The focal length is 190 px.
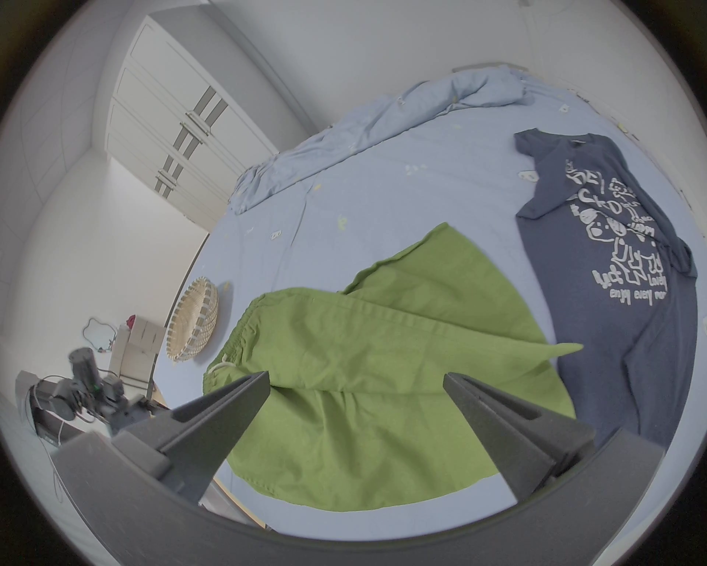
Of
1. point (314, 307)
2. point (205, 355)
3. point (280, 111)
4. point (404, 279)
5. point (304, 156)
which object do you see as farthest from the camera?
point (280, 111)

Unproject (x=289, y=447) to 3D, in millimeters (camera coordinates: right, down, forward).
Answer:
(-86, 222, 200)

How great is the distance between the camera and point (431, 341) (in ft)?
0.595

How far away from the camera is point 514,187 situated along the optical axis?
229 millimetres

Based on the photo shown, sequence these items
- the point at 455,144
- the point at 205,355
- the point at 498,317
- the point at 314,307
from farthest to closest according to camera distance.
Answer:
the point at 205,355, the point at 455,144, the point at 314,307, the point at 498,317

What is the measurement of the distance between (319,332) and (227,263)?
0.577 m

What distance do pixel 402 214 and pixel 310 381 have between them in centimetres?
29.3

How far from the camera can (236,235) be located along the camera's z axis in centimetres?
72.2

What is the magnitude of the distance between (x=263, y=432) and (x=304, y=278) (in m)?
0.267

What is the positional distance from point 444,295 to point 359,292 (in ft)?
0.339

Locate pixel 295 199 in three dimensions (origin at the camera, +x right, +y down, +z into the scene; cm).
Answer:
(-18.7, -26.6, 57.0)

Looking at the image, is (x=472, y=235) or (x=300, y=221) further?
(x=300, y=221)

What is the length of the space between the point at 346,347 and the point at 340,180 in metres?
0.441

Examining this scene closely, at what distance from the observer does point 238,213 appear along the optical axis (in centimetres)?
84.7

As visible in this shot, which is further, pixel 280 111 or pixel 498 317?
pixel 280 111

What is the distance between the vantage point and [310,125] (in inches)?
50.47

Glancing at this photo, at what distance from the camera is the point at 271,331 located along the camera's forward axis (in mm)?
296

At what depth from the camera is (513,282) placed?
0.182m

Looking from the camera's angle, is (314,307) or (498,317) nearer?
(498,317)

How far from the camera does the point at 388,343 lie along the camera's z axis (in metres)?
0.200

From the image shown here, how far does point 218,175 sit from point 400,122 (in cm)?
151.5

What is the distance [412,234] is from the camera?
285mm

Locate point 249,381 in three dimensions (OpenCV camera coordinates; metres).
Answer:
(-0.047, 0.045, 0.074)
